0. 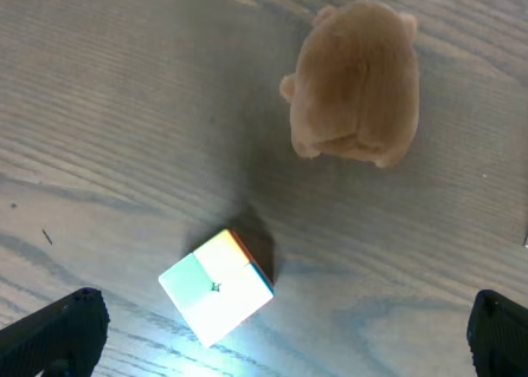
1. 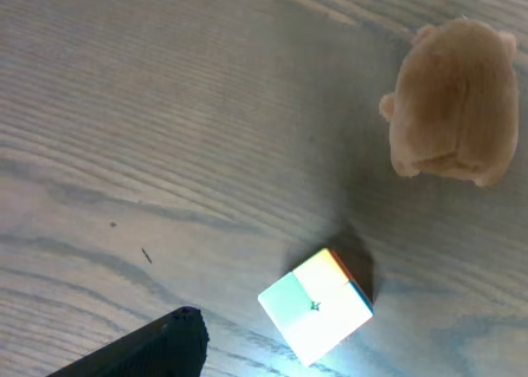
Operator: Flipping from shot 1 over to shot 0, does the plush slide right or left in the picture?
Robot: left
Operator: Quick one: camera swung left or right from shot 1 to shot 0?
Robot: right
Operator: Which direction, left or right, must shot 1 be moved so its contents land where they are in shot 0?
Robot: left
